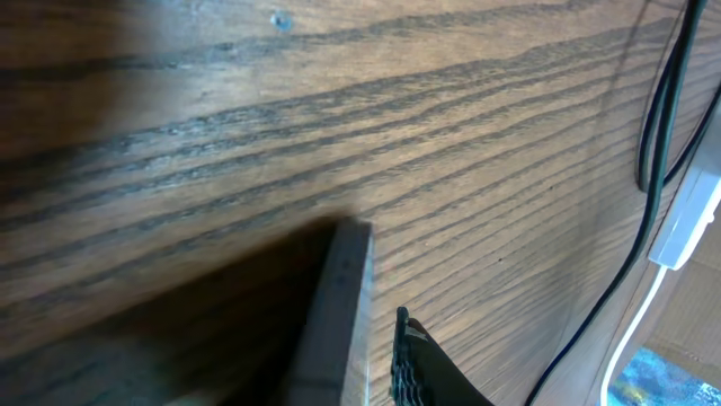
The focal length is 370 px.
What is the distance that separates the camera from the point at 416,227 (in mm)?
109

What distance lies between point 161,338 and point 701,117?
0.385 meters

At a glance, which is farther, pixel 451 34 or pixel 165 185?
pixel 451 34

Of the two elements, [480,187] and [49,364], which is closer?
[49,364]

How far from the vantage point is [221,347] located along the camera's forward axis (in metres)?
0.081

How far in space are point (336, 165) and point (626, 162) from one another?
8.26 inches

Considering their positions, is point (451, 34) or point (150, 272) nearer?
point (150, 272)

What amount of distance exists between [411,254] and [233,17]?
0.080 metres

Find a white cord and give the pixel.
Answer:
(635, 320)

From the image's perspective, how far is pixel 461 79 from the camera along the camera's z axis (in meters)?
0.097

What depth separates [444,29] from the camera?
0.086 meters

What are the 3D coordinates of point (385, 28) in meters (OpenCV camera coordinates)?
(0.005, -0.037, 0.076)

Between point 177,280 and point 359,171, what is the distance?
0.045 m

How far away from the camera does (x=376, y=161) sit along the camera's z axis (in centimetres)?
8.9

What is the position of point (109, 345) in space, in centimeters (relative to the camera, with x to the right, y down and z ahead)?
(-4.5, 2.6, 6.5)

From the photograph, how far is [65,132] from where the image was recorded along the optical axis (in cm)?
5.0

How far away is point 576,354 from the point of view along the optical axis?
34.0cm

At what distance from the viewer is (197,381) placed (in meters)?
0.081
